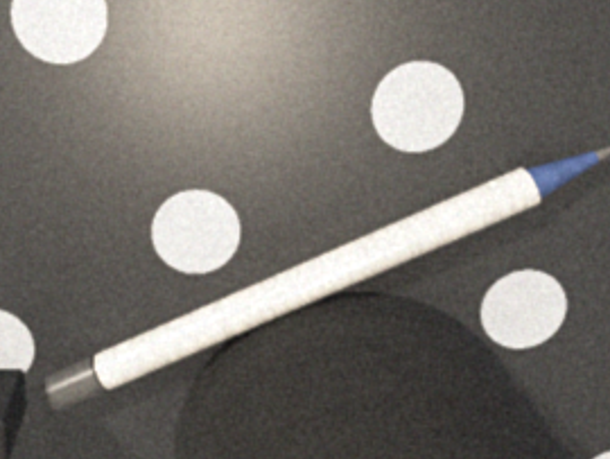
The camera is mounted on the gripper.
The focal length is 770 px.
distance from camera to the pen @ column 315, row 279? Answer in millimetres.
=> Roughly 173 mm
the depth at the spot at column 430, row 68? Answer in millimetres.
=> Roughly 168 mm
Please estimate how far the spot at column 249, row 227 lies from the pen @ column 315, row 279. Answer in millimetres.
=> Roughly 19 mm
How much distance separates the camera from the spot at column 482, row 91? Answer in millimetres.
=> Roughly 172 mm
Any idea how far the spot at column 482, row 91 is from the spot at column 82, row 41? Answer in millimetres.
=> Roughly 86 mm
